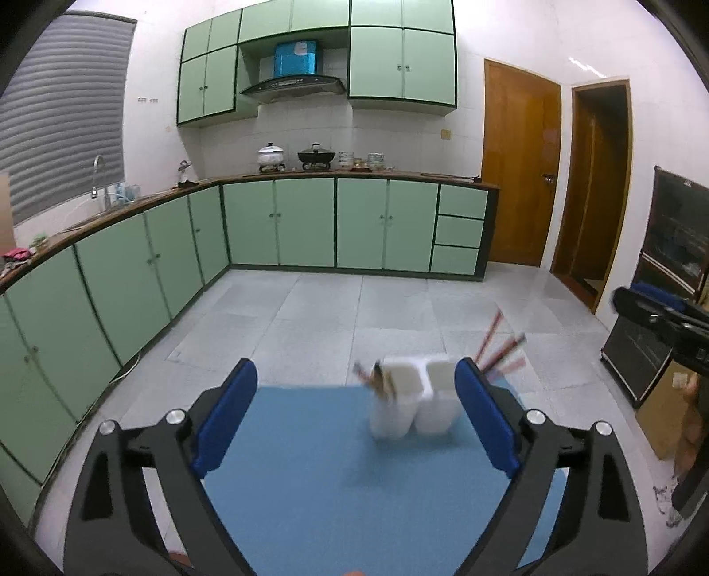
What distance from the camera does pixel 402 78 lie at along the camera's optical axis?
1486 millimetres

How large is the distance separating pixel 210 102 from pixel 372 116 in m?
1.419

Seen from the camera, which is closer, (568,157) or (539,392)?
(539,392)

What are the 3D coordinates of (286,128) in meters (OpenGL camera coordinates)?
(-0.635, 1.481, -2.114)

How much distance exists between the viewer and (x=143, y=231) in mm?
1119

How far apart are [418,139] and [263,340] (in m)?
2.031

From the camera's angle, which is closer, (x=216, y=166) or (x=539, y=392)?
(x=539, y=392)

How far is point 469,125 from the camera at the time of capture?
6.436 feet

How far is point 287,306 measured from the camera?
171.2 centimetres

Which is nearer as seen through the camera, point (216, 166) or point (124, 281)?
point (124, 281)

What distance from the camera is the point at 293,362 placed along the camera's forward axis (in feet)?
4.142

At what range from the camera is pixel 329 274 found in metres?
2.147

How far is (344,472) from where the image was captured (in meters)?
0.343

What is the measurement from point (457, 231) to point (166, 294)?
204.5cm

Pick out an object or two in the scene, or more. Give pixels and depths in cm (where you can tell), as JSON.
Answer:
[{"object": "red chopsticks", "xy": [504, 354]}, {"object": "holder", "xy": [414, 401], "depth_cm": 34.2}]

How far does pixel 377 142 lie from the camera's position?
2135 mm

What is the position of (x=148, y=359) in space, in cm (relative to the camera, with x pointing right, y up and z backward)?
(-115.9, -38.3, -115.2)

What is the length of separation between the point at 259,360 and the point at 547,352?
1.614 metres
